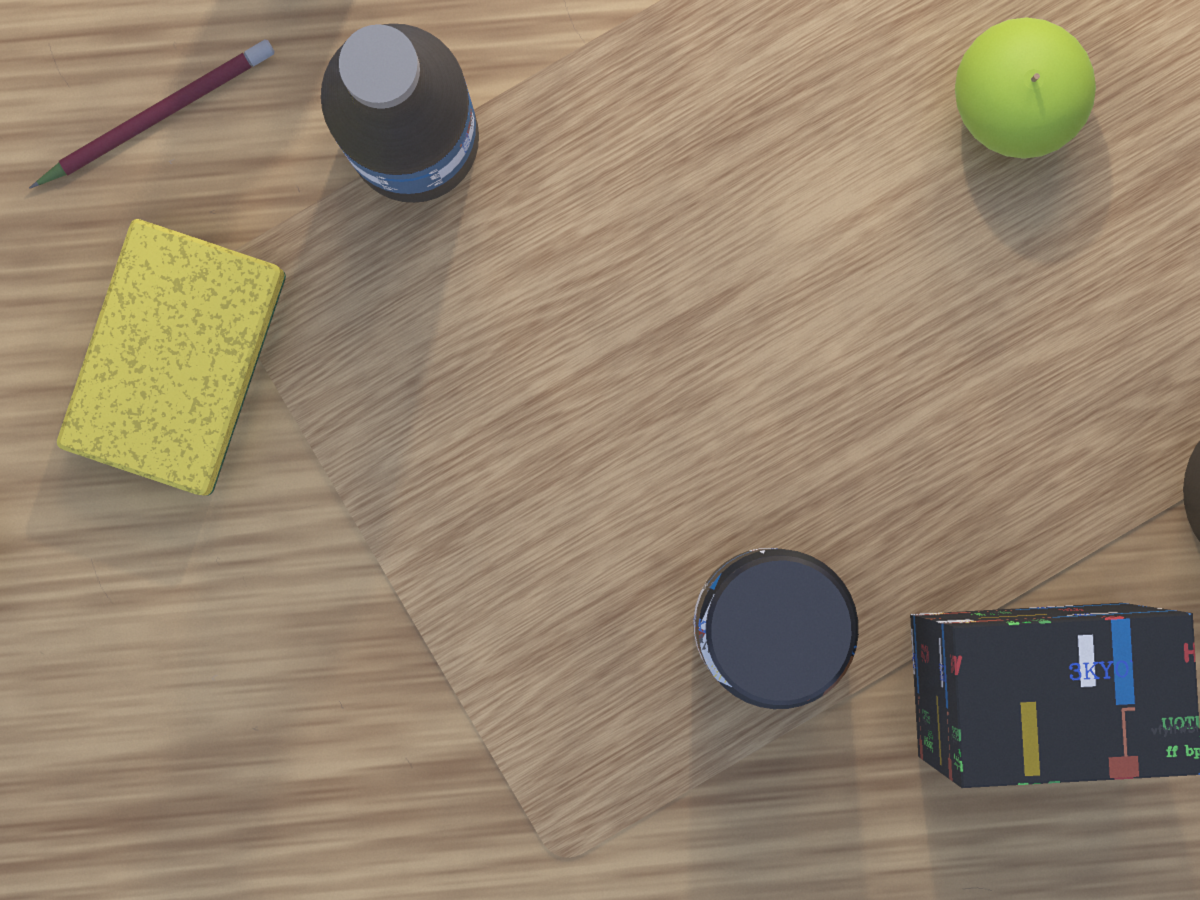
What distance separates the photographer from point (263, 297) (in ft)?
4.688

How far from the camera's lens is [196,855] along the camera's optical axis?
145.4cm

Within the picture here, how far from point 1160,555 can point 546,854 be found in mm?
309

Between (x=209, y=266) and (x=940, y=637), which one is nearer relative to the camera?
(x=940, y=637)

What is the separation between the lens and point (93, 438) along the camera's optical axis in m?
1.427

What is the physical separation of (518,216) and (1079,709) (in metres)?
0.358

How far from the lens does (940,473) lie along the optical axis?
57.38 inches

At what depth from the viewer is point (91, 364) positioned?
1.428m

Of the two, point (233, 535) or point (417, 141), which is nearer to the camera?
point (417, 141)

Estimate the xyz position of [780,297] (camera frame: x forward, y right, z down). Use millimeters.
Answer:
(1459, 82, -69)

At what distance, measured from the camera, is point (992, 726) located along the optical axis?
50.36 inches

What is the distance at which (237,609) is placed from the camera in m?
1.457

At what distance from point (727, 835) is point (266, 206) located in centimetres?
35.3

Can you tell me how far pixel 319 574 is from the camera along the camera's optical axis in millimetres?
1457

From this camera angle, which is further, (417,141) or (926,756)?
(926,756)

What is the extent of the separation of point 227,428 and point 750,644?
0.844ft

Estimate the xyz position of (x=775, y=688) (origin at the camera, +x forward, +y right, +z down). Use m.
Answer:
(1.354, 0.074, 0.100)
